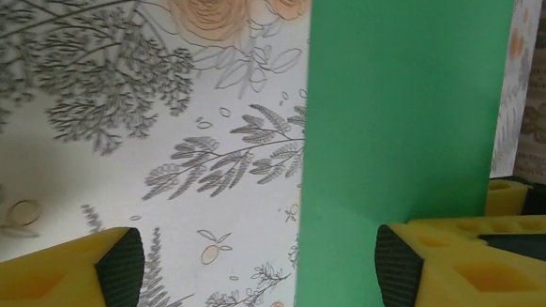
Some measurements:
Query: If we only count the gripper's forward direction, how far is the sheet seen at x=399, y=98 from the fingertips?
Result: The sheet: 8.2 cm.
Query: lateral offset of the sheet from the gripper fingers?
Result: Probably 6.5 cm right.
Query: Using the camera on my hand, how far up or down is the sheet from where I point?
Result: The sheet is 0.3 cm up.
